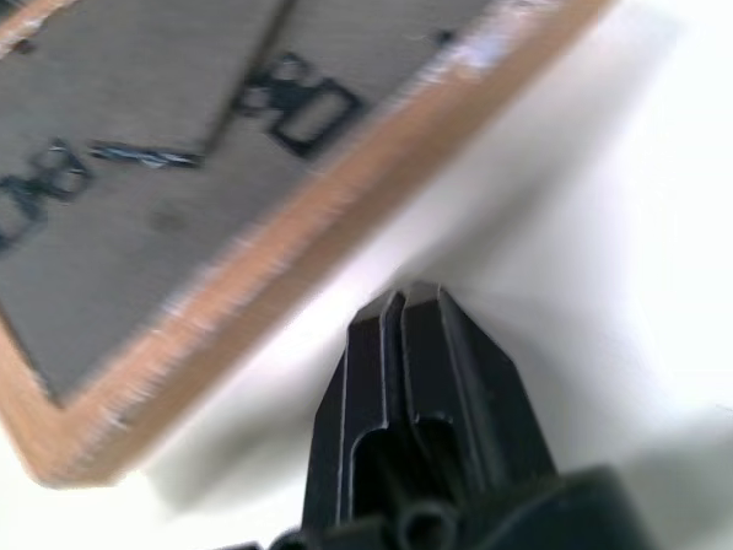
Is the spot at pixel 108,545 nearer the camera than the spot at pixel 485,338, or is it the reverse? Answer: That would be the spot at pixel 485,338.
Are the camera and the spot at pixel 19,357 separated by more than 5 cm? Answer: yes
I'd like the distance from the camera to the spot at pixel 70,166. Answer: 10.7 cm, roughly.
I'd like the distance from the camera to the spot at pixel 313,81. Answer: Depth: 10.1 cm.
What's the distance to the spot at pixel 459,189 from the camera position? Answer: Maybe 11.1 cm.
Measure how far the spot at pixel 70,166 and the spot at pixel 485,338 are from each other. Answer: About 9.7 cm.
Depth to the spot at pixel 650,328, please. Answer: Its depth is about 9.4 cm.
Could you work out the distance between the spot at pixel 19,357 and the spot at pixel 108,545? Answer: Looks like 4.4 cm.
